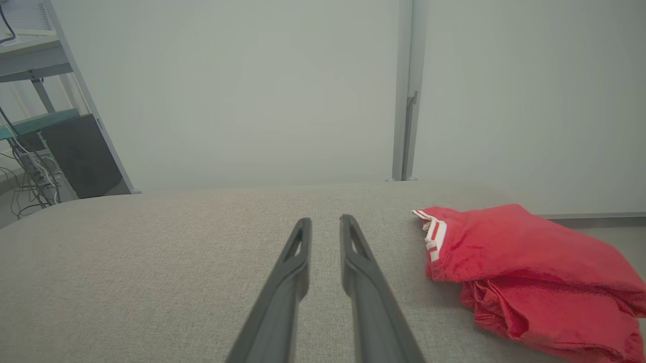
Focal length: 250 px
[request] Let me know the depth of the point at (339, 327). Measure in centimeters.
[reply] The z-distance from the camera to the point at (339, 327) is 23.6 centimeters.
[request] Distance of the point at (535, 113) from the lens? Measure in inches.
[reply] From the viewpoint of this photo, the point at (535, 113) is 27.1 inches away.
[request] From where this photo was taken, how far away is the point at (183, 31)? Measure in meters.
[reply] The point at (183, 31) is at a depth of 0.659 meters.
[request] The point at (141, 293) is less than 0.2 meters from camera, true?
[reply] no
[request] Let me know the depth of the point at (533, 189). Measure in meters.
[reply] The point at (533, 189) appears at a camera distance of 0.805 meters.
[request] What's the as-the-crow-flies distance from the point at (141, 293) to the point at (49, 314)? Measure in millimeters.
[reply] The distance of the point at (141, 293) from the point at (49, 314) is about 107 millimeters.
